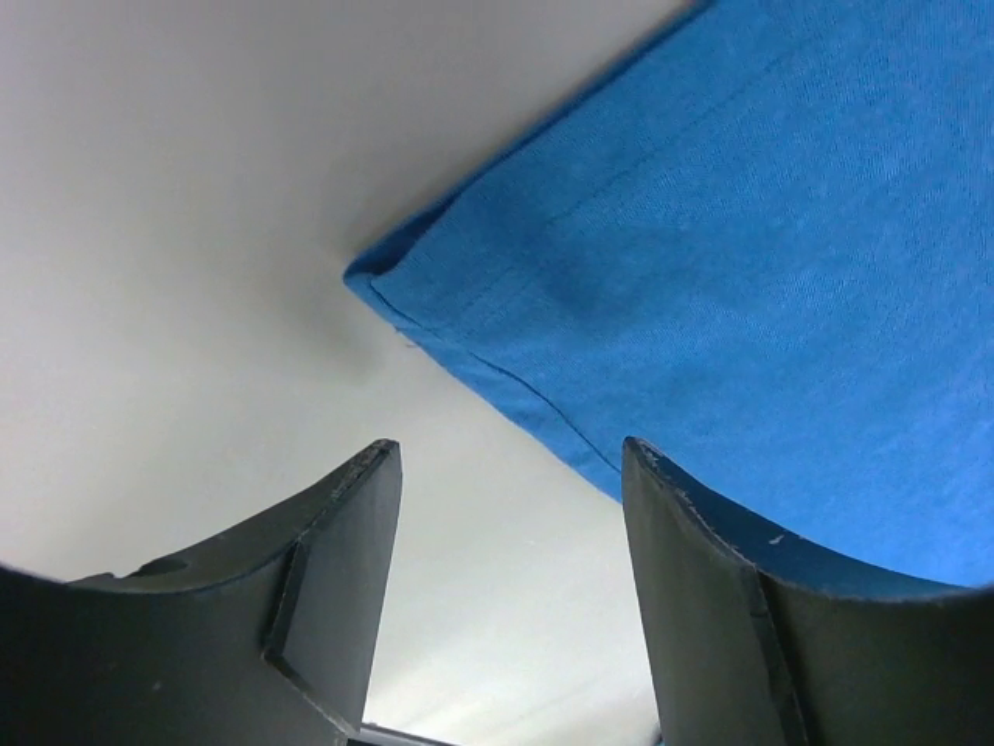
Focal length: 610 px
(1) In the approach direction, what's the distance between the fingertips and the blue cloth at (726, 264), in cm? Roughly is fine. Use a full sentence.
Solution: Looking down the gripper's axis, the fingertips are behind the blue cloth at (726, 264) by 4 cm.
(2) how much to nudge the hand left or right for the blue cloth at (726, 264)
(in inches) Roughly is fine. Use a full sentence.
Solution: With respect to the gripper tips, the lateral displacement of the blue cloth at (726, 264) is 2 in right.
